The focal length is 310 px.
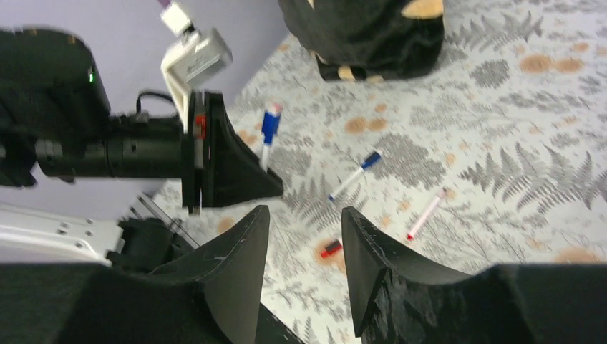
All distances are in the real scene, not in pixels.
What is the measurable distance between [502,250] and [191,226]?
0.52 meters

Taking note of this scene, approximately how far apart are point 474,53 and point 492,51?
0.03 meters

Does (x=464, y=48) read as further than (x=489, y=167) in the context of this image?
Yes

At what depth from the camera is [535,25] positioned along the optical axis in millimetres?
505

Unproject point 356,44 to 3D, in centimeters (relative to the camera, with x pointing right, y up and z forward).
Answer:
(8.9, 23.1, 54.6)

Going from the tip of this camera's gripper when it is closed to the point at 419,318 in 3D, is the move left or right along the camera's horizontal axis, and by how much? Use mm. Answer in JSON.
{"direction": "right", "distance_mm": 20}

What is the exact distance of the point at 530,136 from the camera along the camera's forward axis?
1.349 ft

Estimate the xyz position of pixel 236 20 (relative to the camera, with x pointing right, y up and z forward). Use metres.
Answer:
(-0.178, 0.396, 0.786)

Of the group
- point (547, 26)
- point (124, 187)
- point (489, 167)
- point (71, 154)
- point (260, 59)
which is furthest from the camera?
point (260, 59)

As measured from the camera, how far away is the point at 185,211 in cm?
64.8

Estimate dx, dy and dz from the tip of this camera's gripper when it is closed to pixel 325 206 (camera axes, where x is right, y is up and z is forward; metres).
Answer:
(0.031, -0.031, 0.349)

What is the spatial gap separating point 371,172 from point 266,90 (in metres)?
0.38

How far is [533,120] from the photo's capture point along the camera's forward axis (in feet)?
1.38

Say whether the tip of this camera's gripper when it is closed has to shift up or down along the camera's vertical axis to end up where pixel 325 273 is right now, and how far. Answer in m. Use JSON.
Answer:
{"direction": "down", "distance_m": 0.120}

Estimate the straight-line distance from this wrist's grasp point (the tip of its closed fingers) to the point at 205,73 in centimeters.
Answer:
14.4

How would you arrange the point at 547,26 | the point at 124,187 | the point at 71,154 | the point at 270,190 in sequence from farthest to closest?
the point at 124,187 → the point at 547,26 → the point at 270,190 → the point at 71,154

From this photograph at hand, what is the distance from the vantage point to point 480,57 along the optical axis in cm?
51.9

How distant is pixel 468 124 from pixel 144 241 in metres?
0.51

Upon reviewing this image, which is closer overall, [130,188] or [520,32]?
[520,32]

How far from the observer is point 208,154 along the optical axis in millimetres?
261

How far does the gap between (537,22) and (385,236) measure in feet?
1.98

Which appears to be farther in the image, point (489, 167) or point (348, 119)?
point (348, 119)

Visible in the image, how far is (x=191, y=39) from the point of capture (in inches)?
8.59

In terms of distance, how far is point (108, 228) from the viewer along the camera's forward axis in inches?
17.05

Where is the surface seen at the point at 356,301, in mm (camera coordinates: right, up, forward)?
(17, -43, 105)

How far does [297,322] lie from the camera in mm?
418

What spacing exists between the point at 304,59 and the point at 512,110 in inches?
18.48
